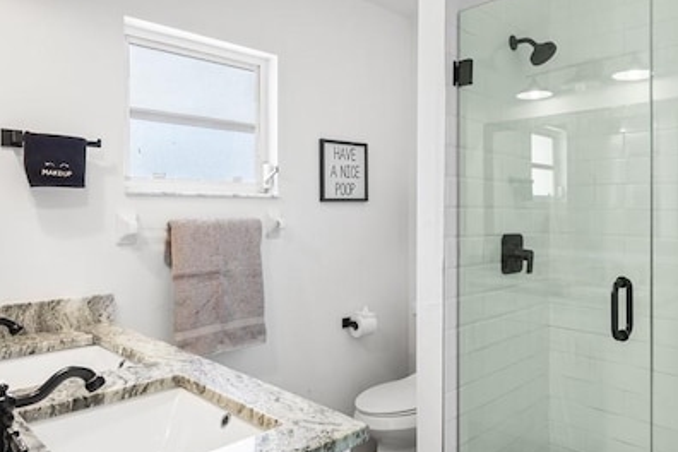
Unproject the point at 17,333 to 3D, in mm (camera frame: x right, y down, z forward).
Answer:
(-959, 322, 1737)

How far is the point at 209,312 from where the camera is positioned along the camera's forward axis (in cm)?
212

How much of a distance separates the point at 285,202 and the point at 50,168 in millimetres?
937

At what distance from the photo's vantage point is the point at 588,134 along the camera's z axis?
1947 mm

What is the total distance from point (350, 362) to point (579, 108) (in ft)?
5.43

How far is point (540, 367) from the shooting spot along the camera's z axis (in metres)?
2.14

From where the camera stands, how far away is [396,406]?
2.23 metres

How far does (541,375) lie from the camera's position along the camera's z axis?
2.14 meters

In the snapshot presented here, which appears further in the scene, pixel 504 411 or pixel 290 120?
pixel 290 120

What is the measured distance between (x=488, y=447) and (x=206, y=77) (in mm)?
1895

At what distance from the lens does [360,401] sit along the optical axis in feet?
7.57

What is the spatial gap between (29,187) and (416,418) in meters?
1.57

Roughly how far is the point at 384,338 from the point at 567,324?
1053 mm

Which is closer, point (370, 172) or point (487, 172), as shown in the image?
point (487, 172)

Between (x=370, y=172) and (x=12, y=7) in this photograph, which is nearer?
(x=12, y=7)

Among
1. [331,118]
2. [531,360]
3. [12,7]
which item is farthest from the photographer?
[331,118]

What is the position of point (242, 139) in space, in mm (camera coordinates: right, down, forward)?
(-421, -393, 2400)

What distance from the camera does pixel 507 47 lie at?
1900mm

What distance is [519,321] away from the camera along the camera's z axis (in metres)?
2.05

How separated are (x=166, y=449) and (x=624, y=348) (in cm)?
175

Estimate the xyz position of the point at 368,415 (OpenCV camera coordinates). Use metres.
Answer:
(0.14, 0.79, 2.19)

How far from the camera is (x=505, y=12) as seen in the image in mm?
1880

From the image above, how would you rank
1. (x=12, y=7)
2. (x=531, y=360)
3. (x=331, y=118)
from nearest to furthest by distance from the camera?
(x=12, y=7), (x=531, y=360), (x=331, y=118)
